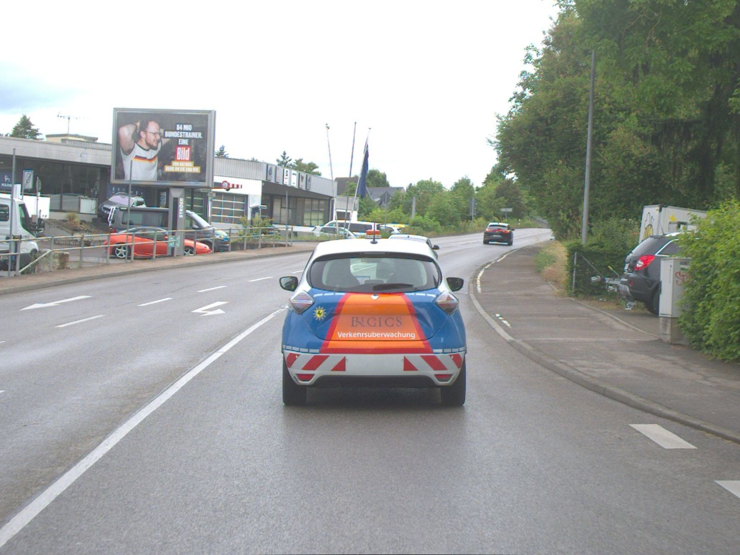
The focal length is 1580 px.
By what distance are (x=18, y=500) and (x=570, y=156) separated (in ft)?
183

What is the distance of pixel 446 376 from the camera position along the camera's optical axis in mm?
13637

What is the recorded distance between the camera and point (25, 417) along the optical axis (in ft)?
44.6

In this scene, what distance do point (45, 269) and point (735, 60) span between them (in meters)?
19.8

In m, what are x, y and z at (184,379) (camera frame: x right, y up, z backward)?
(-1.98, -1.08, -16.98)

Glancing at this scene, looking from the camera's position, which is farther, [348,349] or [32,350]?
[32,350]

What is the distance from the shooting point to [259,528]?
27.9 ft

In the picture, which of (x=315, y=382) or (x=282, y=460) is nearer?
(x=282, y=460)

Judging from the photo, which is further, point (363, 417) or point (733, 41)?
point (733, 41)

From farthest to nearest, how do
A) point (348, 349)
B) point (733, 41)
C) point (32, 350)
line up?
1. point (733, 41)
2. point (32, 350)
3. point (348, 349)

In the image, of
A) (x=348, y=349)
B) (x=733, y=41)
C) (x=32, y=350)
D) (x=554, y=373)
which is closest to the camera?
(x=348, y=349)

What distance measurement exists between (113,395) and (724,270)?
29.9 ft

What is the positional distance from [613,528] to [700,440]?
3.79m

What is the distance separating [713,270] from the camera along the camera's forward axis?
70.5 ft

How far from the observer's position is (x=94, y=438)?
12.4 metres

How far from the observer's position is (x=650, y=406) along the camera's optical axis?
47.3 ft

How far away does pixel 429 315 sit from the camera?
1360 centimetres

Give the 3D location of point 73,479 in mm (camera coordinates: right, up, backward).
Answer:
(-1906, -1292, -10204)

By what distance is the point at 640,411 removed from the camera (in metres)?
14.4

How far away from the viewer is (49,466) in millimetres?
10986

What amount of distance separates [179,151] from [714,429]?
4689cm

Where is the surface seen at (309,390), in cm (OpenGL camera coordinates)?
(-52, -97, -1374)

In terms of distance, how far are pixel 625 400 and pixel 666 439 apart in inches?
121
